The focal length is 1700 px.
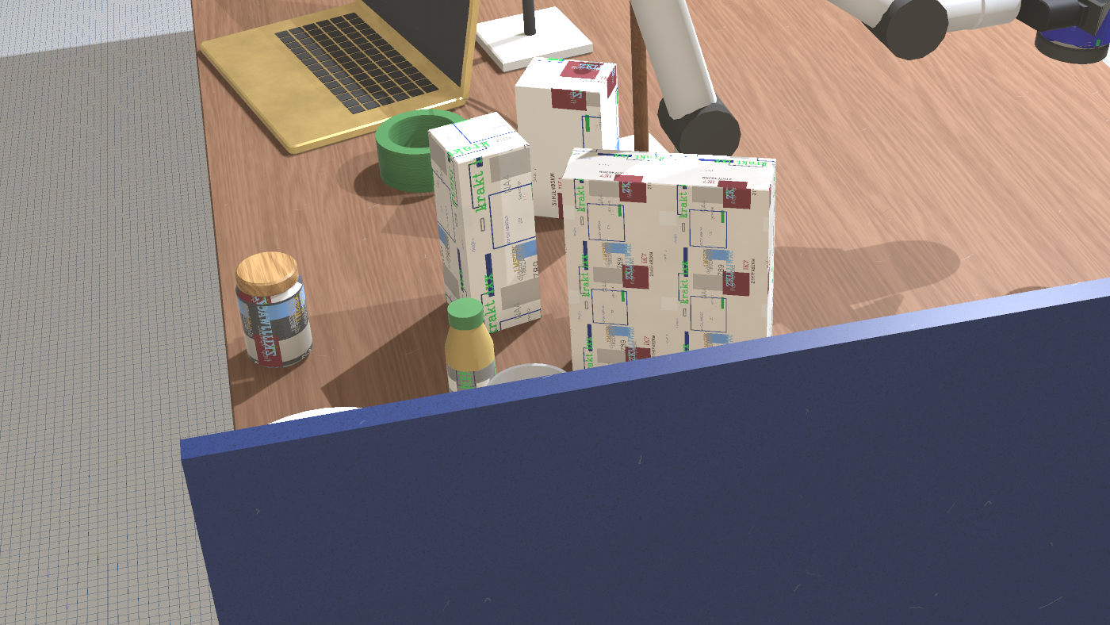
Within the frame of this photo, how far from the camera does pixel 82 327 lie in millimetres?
2894

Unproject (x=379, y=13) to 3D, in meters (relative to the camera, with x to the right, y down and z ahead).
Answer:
(-0.226, -0.385, 2.189)

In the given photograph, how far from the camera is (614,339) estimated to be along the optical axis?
152.2cm

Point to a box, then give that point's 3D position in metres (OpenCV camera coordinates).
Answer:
(564,120), at (0.009, -0.195, 1.723)

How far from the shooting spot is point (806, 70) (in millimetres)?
2043

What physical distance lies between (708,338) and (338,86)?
2.425ft

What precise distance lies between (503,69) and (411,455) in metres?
1.082

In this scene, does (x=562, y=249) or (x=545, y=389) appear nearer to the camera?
(x=545, y=389)

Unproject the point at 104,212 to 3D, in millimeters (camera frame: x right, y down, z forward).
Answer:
(-853, -190, 3213)

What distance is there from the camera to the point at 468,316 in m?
1.426

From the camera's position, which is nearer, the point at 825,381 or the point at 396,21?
the point at 825,381

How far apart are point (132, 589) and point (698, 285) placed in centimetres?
120.5

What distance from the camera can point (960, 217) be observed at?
1752 millimetres

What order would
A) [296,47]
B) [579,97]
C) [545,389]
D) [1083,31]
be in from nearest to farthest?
[545,389]
[1083,31]
[579,97]
[296,47]

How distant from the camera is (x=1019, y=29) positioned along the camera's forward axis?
2.104 m

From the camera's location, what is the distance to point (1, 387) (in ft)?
9.070

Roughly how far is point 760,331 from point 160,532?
4.128ft

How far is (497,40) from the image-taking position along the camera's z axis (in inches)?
83.69
